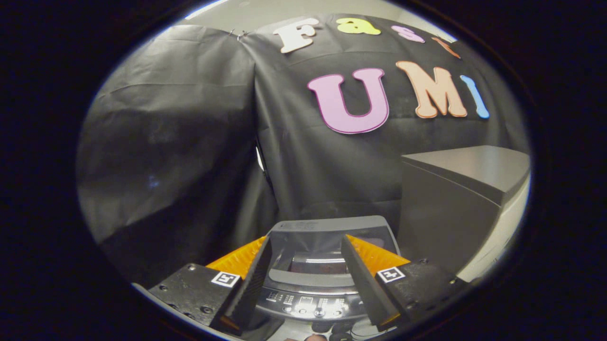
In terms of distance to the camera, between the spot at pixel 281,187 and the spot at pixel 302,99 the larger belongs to the spot at pixel 281,187.
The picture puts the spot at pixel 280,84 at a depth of 0.296 metres.
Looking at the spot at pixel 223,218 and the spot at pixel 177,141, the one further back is the spot at pixel 223,218.
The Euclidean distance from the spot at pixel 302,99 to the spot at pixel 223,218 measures 0.359 metres.
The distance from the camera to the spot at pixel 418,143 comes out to 0.257 metres.
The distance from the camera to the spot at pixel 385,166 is 0.298 metres.
